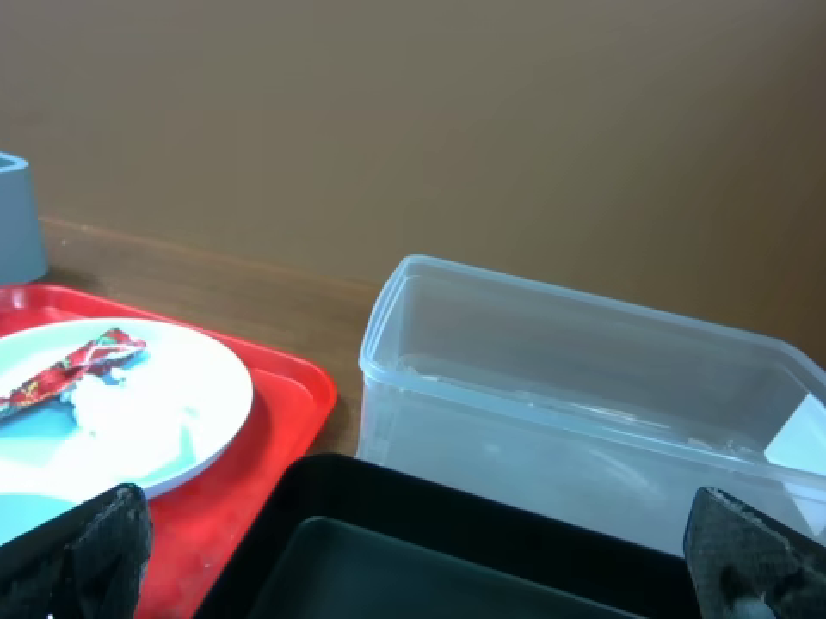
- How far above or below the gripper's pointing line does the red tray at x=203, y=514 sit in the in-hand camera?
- 6.3 inches down
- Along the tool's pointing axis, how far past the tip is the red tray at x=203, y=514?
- 6.2 inches
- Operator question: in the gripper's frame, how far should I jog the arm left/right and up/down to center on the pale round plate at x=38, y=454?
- 8.5 inches left and 5.3 inches down
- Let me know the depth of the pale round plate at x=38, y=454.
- 12.3 inches
